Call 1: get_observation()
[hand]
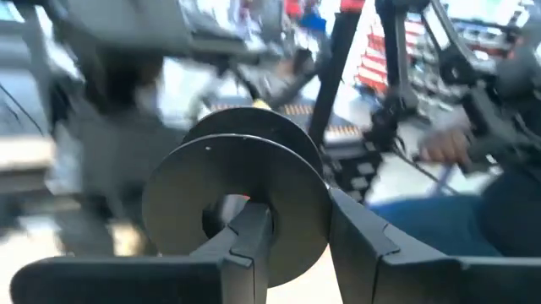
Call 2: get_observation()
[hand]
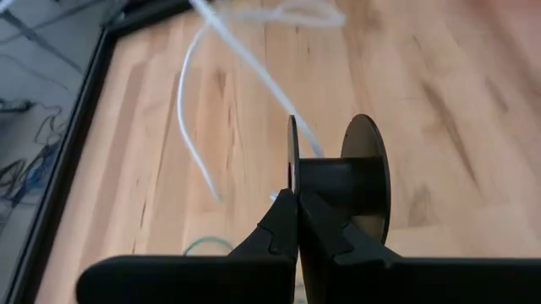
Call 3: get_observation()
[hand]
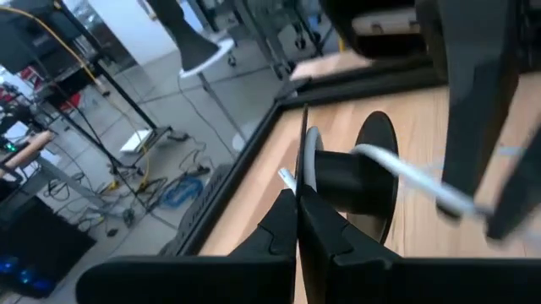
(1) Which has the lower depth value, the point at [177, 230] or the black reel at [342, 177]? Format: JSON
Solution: {"value": "black reel at [342, 177]"}
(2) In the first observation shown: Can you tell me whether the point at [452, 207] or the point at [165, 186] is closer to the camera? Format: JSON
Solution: {"value": "point at [165, 186]"}
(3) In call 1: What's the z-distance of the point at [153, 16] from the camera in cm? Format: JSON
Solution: {"value_cm": 15.1}
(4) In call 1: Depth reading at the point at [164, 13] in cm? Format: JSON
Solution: {"value_cm": 15.5}
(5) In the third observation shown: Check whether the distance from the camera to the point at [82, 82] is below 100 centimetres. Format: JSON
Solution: {"value": false}
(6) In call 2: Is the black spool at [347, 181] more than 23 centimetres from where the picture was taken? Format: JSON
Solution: {"value": false}
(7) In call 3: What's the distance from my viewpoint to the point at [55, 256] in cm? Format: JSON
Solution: {"value_cm": 185.8}
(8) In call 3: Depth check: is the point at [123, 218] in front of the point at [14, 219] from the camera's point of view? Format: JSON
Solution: {"value": false}
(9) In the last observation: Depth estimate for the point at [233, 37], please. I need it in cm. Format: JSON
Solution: {"value_cm": 309.9}
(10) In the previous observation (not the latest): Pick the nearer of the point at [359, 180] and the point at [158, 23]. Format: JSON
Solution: {"value": "point at [359, 180]"}
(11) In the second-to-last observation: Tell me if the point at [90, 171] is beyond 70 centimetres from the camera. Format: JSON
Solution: {"value": false}
